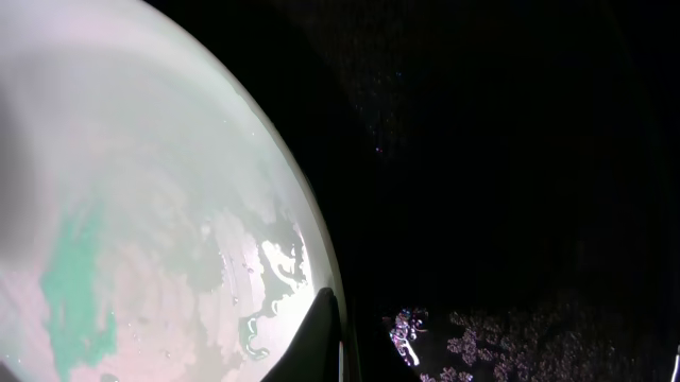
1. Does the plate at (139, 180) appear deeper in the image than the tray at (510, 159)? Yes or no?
yes
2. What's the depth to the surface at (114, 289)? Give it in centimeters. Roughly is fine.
14
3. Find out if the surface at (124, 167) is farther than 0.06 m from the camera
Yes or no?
yes
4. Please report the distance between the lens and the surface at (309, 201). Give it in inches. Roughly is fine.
4
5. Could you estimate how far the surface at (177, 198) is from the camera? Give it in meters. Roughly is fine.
0.12
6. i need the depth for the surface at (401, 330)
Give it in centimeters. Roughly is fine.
11
